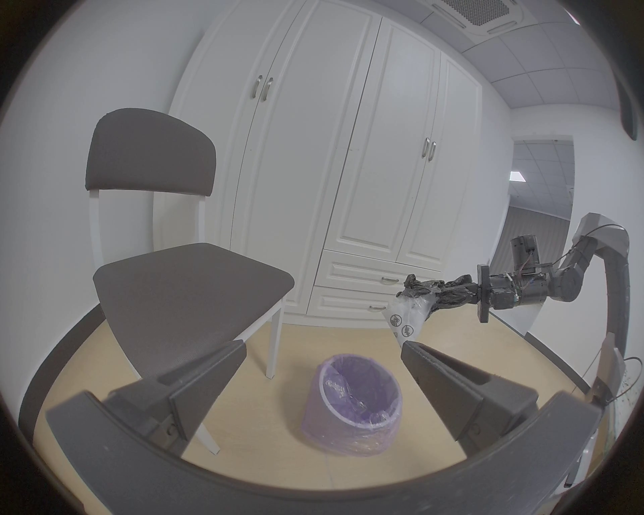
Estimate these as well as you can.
Operator: Of the spot at pixel (360, 412) and the spot at pixel (380, 353), which one is farther from the camera?
Robot: the spot at pixel (380, 353)
Operator: Guess how far the spot at pixel (368, 191) is from the lens. [cm] Round it.
Robot: approx. 72 centimetres
Operator: For this image, determine the depth of the spot at pixel (351, 158). [cm] Round it.
Robot: approx. 66 centimetres
Operator: What's the depth of the spot at pixel (209, 119) in this frame? [cm] Round it.
Robot: approx. 49 centimetres
Operator: i need the depth for the spot at pixel (465, 165)
[cm] Round it.
Robot: approx. 75 centimetres
Operator: Estimate how far from the lens the spot at pixel (400, 218) is. [cm] Round it.
Robot: approx. 79 centimetres
Operator: What is the Euclidean distance between the spot at pixel (400, 218) and the spot at pixel (380, 353)? [cm] Round it.
Robot: approx. 70 centimetres
